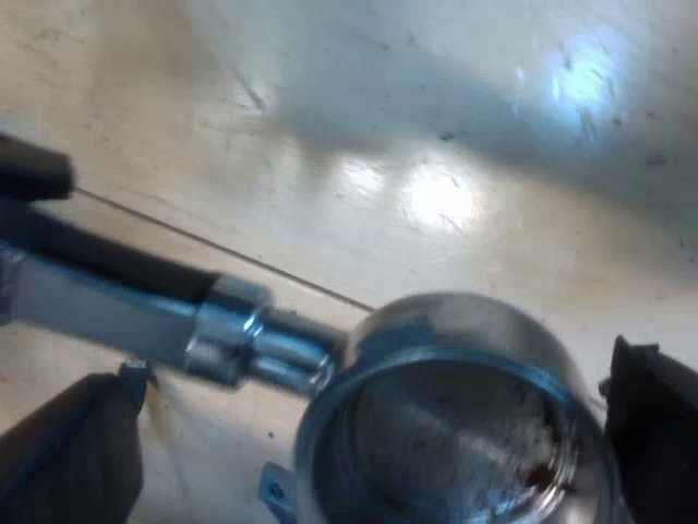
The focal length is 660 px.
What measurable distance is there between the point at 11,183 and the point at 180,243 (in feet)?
0.537

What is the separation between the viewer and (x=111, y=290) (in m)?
0.145

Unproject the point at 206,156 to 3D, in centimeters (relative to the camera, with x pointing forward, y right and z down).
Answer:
(30.5, -6.9, -5.3)

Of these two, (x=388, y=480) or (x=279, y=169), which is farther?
(x=279, y=169)

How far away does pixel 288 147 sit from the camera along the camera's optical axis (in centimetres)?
28.7

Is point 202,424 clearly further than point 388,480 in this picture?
Yes

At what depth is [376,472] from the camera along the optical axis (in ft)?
0.401

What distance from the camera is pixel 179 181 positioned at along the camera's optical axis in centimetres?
31.5

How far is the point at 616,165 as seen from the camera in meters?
0.239

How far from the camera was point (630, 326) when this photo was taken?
253mm

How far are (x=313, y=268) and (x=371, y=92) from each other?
0.082 metres

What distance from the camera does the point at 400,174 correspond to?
0.271m

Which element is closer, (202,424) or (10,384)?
(202,424)

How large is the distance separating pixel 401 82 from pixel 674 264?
4.77 inches

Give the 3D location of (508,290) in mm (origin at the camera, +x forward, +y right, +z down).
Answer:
(268, 60, 7)

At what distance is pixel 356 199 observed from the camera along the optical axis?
28.2cm

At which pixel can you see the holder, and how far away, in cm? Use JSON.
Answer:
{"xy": [235, 328], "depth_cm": 13.9}

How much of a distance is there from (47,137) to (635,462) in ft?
1.065
